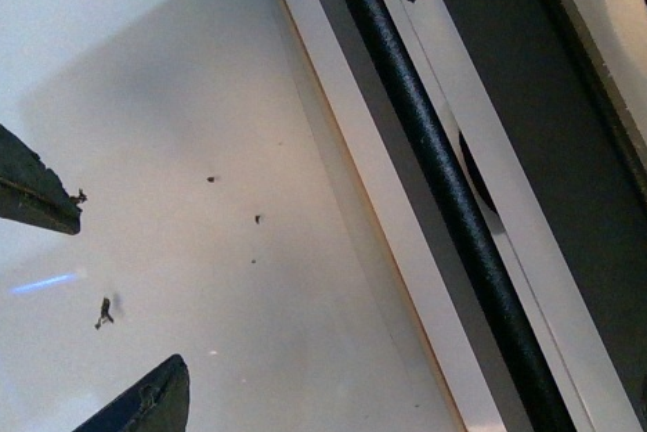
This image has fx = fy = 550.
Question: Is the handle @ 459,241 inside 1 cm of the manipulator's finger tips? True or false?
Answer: false

